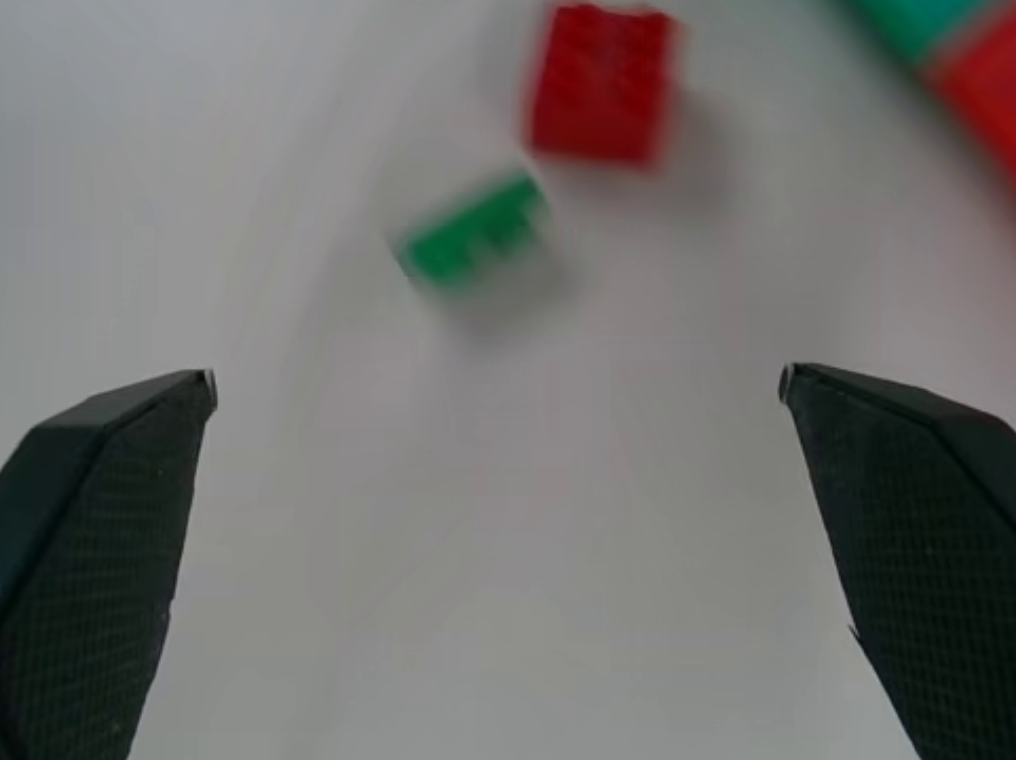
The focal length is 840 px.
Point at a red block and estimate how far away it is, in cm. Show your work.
Location: (598, 104)
Endpoints: (592, 158), (610, 11)
Span in pixels = sqrt((610 - 592)^2 + (158 - 11)^2) = 148 px
Physical span: about 3.5 cm
Distance from the camera = focal length * physical span / span in pixels = 840 * 3.5 / 148 = 19.9 cm
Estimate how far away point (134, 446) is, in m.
0.078
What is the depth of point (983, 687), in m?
0.066
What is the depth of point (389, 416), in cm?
18.8
